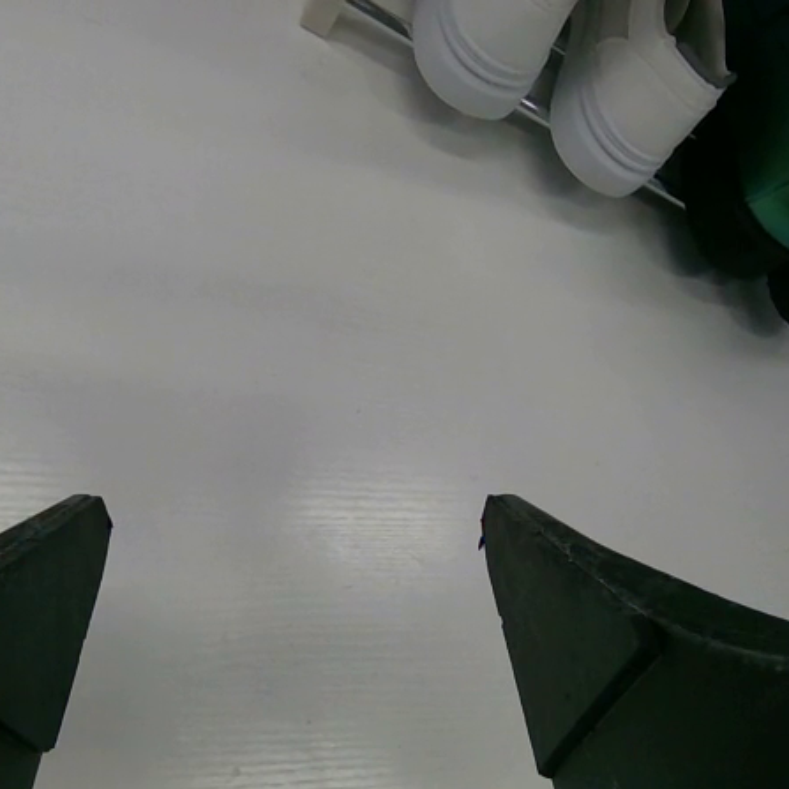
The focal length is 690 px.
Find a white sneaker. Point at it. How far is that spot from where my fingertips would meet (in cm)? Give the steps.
Where the fingertips would meet: pixel (293, 509), depth ≈ 14.9 cm
White sneaker: pixel (643, 75), depth ≈ 35.0 cm
Ahead = object depth − fingertip depth = 35.0 − 14.9 = 20.1 cm
Right of the fingertips ≈ 17.1 cm
Down from the fingertips ≈ -20.0 cm
Distance = √(ahead² + right² + down²) = √(20.1² + 17.1² + (-20.0)²) = 33.1 cm
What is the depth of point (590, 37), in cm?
38.7
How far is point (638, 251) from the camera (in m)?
0.455
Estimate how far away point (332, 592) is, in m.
0.329
